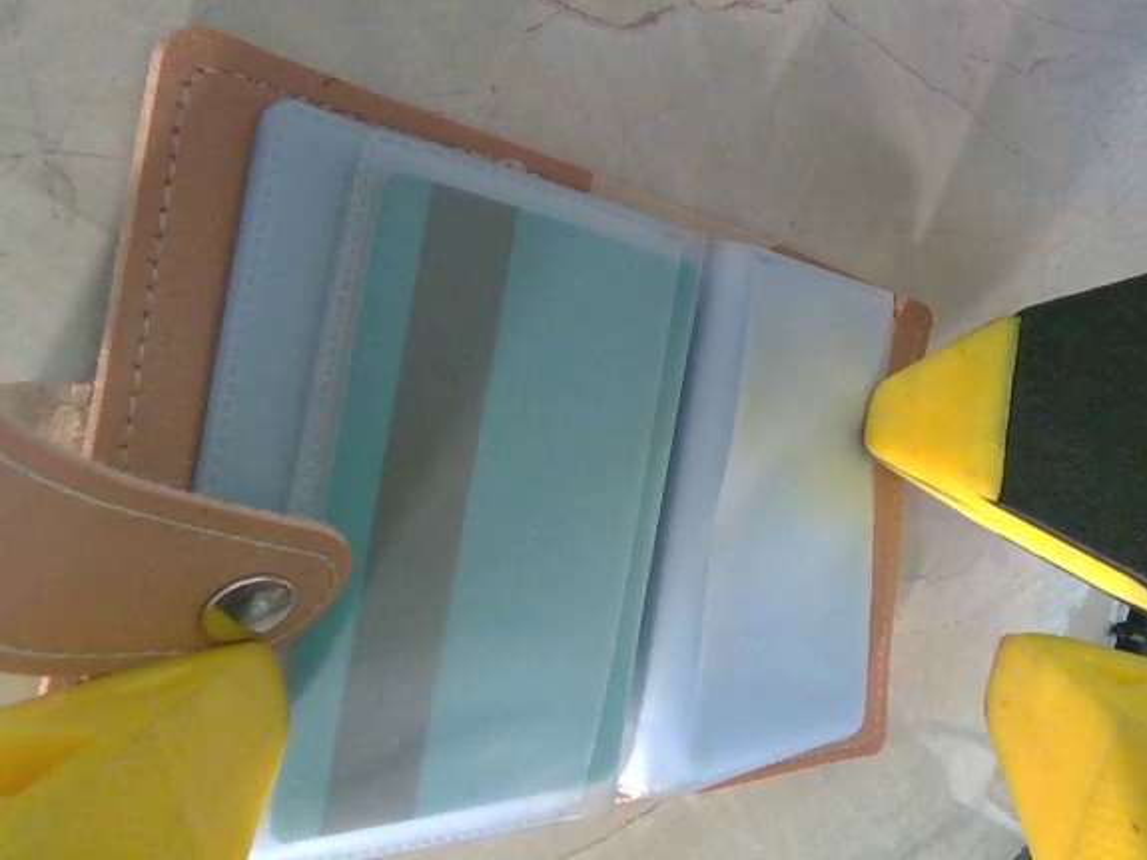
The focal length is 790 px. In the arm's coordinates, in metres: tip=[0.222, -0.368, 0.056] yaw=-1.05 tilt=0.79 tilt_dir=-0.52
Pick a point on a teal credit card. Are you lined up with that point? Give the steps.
Teal credit card: at (519, 543)
Where the gripper would land, going straight down: (516, 619)
Gap right in the picture ≈ 0.001 m
Gap up in the picture ≈ 0.011 m
Picture right, in the arm's axes = (cos(yaw), sin(yaw)) = (cos(-1.05), sin(-1.05)) = (0.498, -0.867)
Picture up, in the arm's axes = (-sin(yaw), cos(yaw)) = (0.867, 0.498)
Move = gap right × picture right + gap up × picture up = 0.001 × (0.498, -0.867) + 0.011 × (0.867, 0.498) = (0.010, 0.005) m
Goal = tip + move = (0.222, -0.368) + (0.010, 0.005) = (0.232, -0.363) m
Length of the move = √(0.010² + 0.005²) = 0.011 m
Lined up (within 0.02 m)? 0.011 < 0.02, so yes
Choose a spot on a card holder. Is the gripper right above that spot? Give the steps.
Card holder: at (170, 282)
Where the gripper would land, going straight down: (516, 619)
Gap right in the picture ≈ -0.039 m
Gap up in the picture ≈ 0.048 m
Picture right, in the arm's axes = (cos(yaw), sin(yaw)) = (cos(-1.05), sin(-1.05)) = (0.498, -0.867)
Picture up, in the arm's axes = (-sin(yaw), cos(yaw)) = (0.867, 0.498)
Move = gap right × picture right + gap up × picture up = -0.039 × (0.498, -0.867) + 0.048 × (0.867, 0.498) = (0.022, 0.058) m
Goal = tip + move = (0.222, -0.368) + (0.022, 0.058) = (0.244, -0.310) m
Length of the move = √(0.022² + 0.058²) = 0.062 m
Lined up (within 0.02 m)? 0.062 ≥ 0.02, so no
